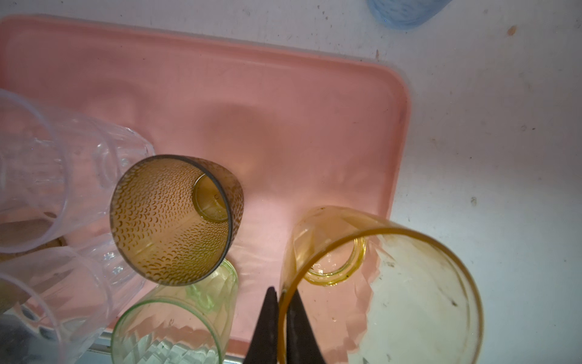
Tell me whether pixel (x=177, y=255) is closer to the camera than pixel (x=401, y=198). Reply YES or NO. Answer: YES
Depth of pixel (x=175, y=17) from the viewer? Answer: 18.4 centimeters
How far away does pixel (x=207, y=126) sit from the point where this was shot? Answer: 18.9 centimeters
